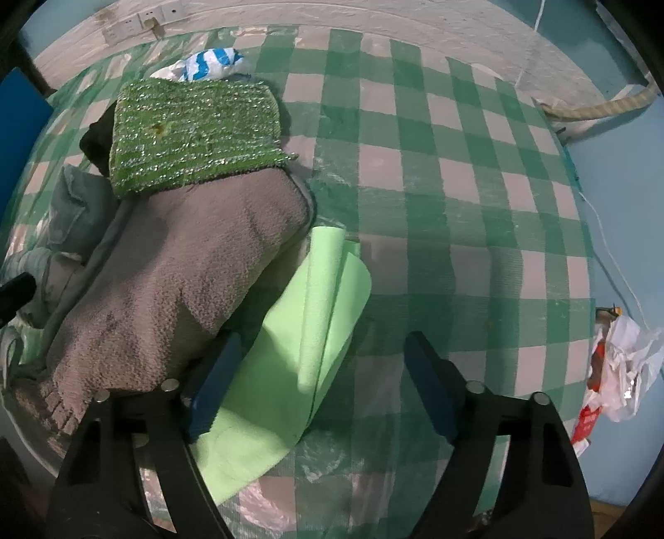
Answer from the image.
The spot at (x=327, y=186) or the spot at (x=319, y=249), farther from camera?
spot at (x=327, y=186)
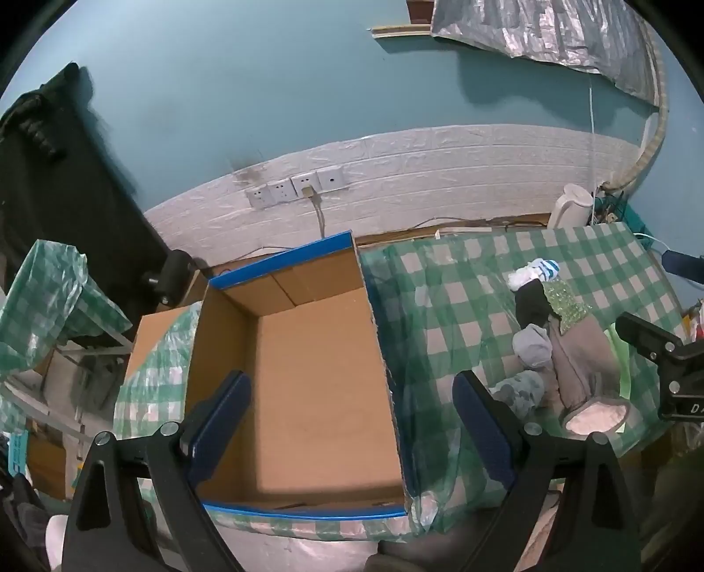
The spot at (x=273, y=348) or the spot at (x=401, y=226), farther from camera?
spot at (x=401, y=226)
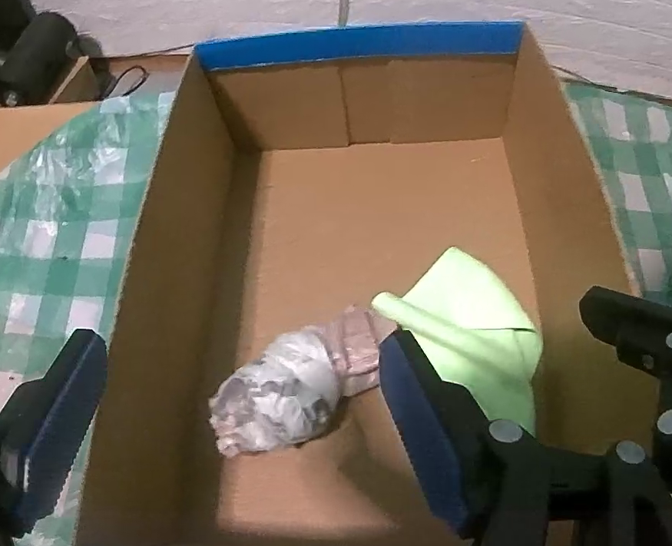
The spot at (x=293, y=194) or the spot at (x=200, y=358), farther from camera?
spot at (x=293, y=194)
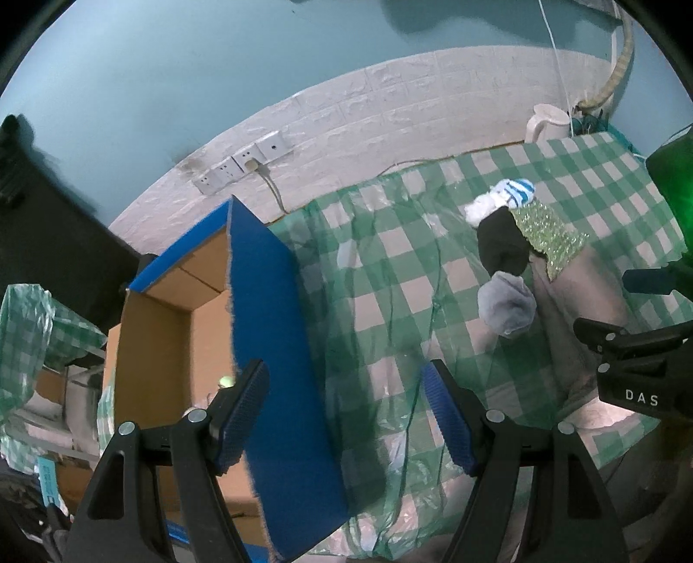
The spot at (x=327, y=242) or the spot at (x=412, y=98), farther from camera?
spot at (x=412, y=98)
